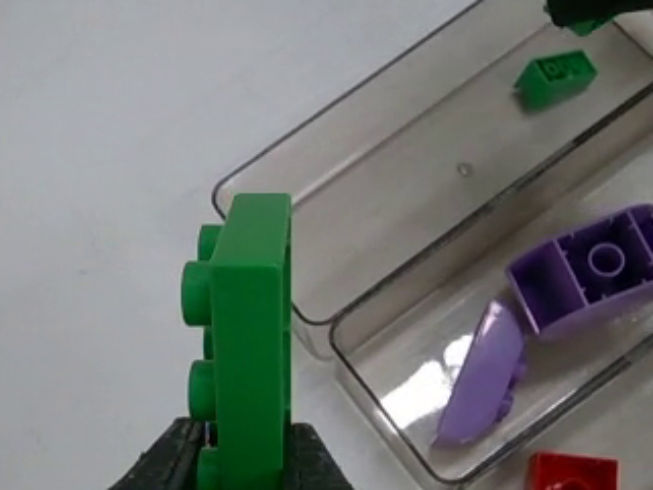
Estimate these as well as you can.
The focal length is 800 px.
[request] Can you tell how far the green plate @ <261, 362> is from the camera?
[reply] 11.0cm
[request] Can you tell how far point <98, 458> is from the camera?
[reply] 35.7cm
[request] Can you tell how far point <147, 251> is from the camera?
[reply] 39.5cm
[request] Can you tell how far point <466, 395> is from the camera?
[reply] 32.4cm
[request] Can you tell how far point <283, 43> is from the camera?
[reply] 43.5cm
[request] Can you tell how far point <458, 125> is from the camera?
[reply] 41.0cm
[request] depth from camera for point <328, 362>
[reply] 36.6cm
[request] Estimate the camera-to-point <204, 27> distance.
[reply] 44.2cm
